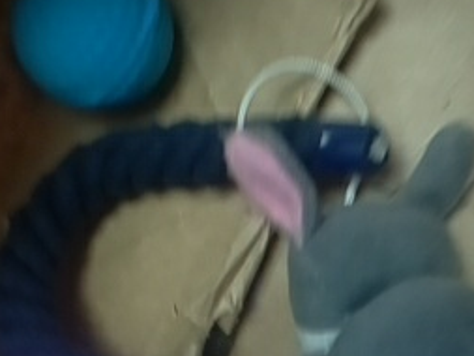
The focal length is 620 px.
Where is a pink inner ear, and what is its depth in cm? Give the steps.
Location: (272, 190)
Opposite edges: (229, 135), (303, 227)
Span in pixels = √((303 − 229)² + (227 − 135)²) = 118 px
Actual span ≈ 2.4 cm
Distance = focal length × actual span / span in pixels = 620 × 2.4 / 118 = 12.6 cm
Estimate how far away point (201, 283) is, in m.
0.164
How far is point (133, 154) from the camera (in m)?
0.159
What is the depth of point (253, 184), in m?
0.130
